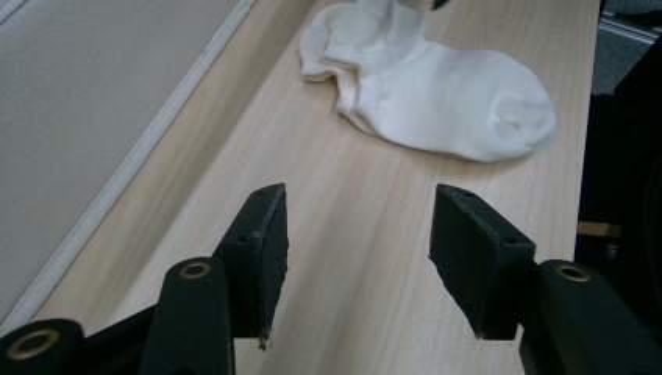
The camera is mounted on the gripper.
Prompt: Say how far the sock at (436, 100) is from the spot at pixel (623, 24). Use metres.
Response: Around 1.385 metres.

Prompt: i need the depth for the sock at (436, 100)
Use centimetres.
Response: Roughly 21.8 centimetres.

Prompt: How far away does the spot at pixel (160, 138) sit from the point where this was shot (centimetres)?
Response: Roughly 19.8 centimetres from the viewpoint.

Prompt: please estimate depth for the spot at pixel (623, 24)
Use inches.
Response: Around 44.6 inches.

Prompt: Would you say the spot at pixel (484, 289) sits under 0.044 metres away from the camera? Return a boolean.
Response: False

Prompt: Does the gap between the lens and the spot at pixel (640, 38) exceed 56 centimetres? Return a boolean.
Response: True

